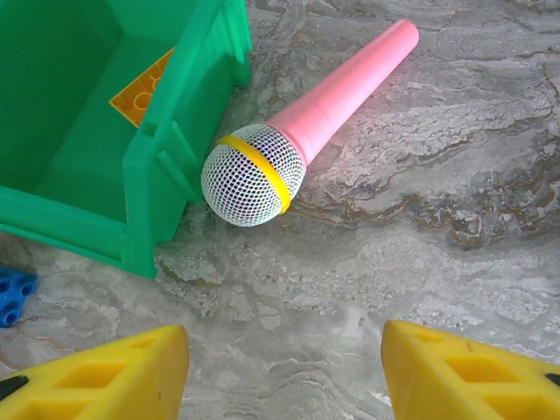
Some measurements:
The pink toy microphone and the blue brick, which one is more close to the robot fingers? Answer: The pink toy microphone, it's closer.
